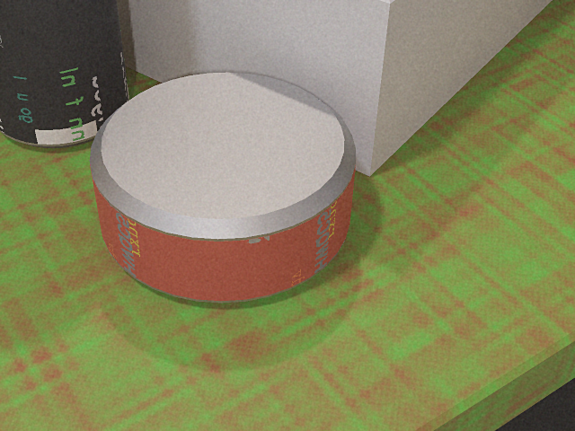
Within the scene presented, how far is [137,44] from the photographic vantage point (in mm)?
344

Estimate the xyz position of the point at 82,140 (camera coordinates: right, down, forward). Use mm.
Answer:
(-77, -28, 311)

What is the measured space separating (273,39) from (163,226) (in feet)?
0.309

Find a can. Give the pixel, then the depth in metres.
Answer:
(224, 186), 0.246 metres

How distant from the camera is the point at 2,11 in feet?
0.893

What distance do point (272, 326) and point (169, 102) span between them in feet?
0.275

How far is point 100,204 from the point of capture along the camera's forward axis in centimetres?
25.5

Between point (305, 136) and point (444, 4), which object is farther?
point (444, 4)

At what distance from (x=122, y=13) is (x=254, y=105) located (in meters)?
0.095

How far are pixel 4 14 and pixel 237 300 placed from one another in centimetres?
12.2

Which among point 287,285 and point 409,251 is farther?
point 409,251

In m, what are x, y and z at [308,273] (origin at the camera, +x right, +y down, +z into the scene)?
(0.007, 0.018, 0.259)

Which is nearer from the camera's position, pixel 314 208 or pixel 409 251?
pixel 314 208

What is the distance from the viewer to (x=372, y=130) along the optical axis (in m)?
0.292

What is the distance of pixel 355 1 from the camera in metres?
0.266

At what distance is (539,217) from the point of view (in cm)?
29.2

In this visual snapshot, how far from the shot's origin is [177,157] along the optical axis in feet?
0.839

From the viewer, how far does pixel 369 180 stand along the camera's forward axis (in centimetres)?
30.5
